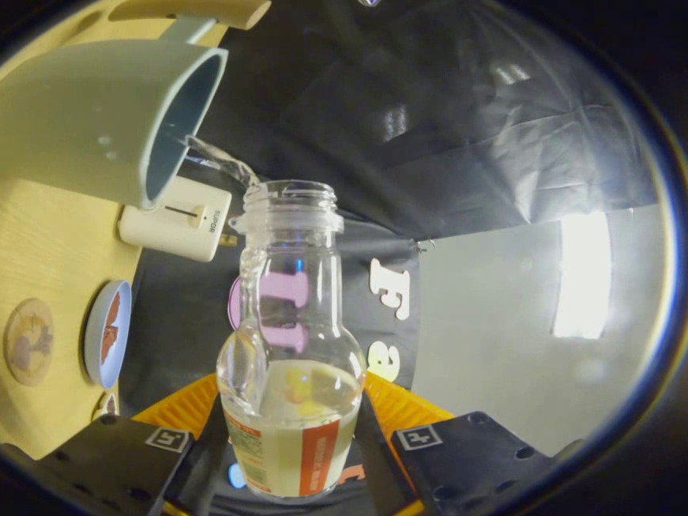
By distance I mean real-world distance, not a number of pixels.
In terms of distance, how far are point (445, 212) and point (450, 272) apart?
82.8cm

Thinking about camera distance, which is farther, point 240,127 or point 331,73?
point 240,127

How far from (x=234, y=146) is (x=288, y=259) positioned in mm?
1048

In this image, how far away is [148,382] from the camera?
56.2 cm

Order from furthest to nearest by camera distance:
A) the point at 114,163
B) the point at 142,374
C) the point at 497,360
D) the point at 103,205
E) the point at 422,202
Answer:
1. the point at 497,360
2. the point at 422,202
3. the point at 142,374
4. the point at 103,205
5. the point at 114,163

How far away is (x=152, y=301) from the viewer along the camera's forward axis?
0.70 meters

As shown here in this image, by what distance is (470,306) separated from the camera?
192.4 centimetres

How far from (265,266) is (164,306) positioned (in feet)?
2.87

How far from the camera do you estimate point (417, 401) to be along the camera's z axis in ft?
0.33

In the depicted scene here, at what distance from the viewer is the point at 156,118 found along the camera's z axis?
6.2 cm

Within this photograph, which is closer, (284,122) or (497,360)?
(284,122)

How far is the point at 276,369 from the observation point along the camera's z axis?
0.267ft

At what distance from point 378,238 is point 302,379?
1642 millimetres

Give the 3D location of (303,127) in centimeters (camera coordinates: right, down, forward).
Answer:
(-12.6, -55.3, 83.8)

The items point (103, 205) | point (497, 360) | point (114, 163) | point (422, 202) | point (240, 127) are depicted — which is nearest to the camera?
point (114, 163)

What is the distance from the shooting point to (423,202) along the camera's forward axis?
4.490 ft

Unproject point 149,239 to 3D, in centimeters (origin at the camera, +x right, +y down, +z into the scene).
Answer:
(-33.3, -4.2, 35.8)

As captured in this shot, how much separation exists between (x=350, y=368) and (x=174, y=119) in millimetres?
202

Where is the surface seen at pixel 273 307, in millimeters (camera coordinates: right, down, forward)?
(-25, 20, 88)

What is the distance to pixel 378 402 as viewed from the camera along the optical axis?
10.3cm

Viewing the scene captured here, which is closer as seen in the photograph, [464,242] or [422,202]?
[422,202]

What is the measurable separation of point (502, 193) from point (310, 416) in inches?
56.71

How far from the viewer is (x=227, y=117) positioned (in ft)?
2.42
